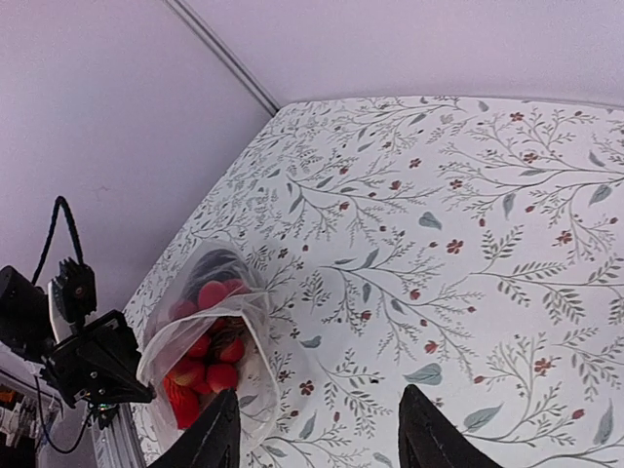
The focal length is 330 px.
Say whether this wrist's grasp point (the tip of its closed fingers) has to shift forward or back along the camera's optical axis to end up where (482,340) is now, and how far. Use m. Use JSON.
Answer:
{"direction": "forward", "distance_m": 0.141}

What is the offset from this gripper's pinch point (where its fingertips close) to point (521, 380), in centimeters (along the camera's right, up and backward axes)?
(15.2, -5.7, -10.3)

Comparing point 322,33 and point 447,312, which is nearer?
point 447,312

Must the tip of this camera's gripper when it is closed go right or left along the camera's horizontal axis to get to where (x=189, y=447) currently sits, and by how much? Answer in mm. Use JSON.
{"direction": "left", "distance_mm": 29}

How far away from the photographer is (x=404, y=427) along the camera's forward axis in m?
0.084

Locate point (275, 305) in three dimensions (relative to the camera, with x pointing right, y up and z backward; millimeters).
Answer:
(-47, -91, -403)

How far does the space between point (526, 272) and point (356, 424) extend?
0.195 m

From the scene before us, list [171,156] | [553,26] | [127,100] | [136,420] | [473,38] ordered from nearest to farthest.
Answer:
[553,26] → [473,38] → [136,420] → [127,100] → [171,156]

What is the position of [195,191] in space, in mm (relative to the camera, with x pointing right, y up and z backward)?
(-299, 103, -801)

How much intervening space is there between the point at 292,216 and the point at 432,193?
21.3cm

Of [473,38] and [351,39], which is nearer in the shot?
[473,38]

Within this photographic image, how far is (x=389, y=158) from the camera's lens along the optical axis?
1.428 ft

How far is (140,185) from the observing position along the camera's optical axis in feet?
2.337

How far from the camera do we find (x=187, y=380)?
0.341m

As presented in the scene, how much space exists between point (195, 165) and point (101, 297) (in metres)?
0.412

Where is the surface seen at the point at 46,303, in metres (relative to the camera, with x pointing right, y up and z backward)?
(-0.288, -0.077, -0.272)

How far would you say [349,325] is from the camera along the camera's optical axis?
323mm

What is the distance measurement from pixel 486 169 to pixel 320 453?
1.091 feet

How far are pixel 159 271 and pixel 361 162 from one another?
1.648 ft

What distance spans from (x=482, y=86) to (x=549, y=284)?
31.0 centimetres

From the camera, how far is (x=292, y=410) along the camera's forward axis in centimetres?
29.8

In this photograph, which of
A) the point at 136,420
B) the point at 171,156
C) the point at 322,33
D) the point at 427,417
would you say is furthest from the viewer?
the point at 171,156

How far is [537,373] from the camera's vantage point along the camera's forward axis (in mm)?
191

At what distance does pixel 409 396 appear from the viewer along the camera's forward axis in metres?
0.085

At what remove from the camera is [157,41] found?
64.2 centimetres

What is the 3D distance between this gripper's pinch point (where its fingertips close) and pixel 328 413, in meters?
0.215

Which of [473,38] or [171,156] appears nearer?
[473,38]
